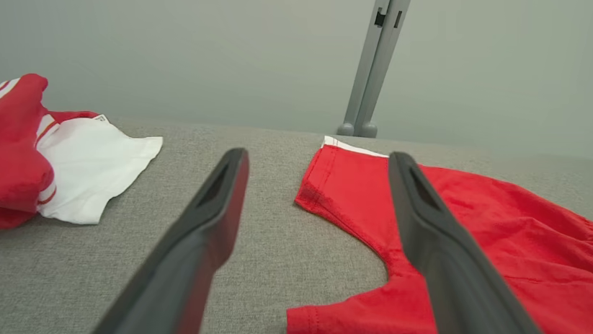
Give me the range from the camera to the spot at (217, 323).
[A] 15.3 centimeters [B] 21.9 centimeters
B
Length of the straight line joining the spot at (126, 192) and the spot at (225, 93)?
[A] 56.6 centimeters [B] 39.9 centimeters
B
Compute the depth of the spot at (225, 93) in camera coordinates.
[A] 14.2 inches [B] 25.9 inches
B
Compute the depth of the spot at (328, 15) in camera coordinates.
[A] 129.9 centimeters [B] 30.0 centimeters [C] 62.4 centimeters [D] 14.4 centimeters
C
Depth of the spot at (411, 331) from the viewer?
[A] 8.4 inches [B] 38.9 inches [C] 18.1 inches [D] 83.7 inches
A
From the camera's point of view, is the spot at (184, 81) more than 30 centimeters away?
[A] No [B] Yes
B
